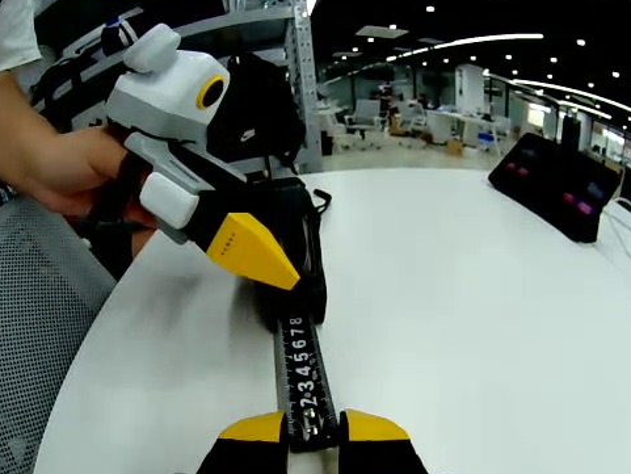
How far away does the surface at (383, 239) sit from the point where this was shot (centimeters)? 29.5 cm
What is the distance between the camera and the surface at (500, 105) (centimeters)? 415.9 cm
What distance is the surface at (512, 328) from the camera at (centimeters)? 16.1 cm
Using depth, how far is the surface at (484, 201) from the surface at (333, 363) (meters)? 0.359 m
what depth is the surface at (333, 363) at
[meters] 0.161 m
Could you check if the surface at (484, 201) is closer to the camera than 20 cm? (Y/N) N
